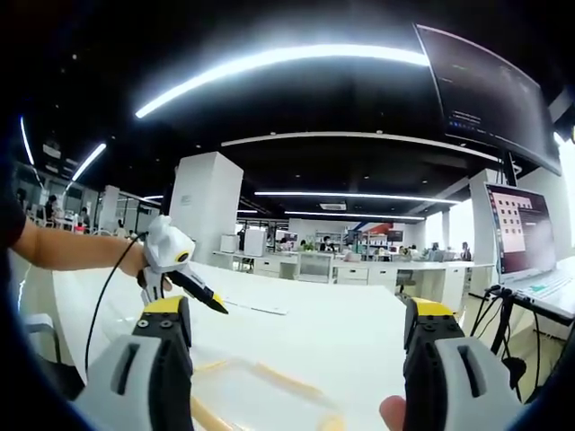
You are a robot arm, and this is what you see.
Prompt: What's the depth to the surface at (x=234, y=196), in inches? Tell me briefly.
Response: From the viewpoint of this photo, the surface at (x=234, y=196) is 152.9 in away.

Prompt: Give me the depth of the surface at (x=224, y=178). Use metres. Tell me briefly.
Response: Relative to the camera, the surface at (x=224, y=178) sits at a depth of 3.483 m.

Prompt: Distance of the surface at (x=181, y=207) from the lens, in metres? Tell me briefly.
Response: From where the picture was taken, the surface at (x=181, y=207) is about 3.199 m away.

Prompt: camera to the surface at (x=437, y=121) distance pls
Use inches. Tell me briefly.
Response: From the lens, the surface at (x=437, y=121) is about 77.9 in away.

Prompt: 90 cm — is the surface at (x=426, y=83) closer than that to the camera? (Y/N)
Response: N

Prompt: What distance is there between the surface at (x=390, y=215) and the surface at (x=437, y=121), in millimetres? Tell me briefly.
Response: Taking depth into account, the surface at (x=390, y=215) and the surface at (x=437, y=121) are 3675 mm apart.

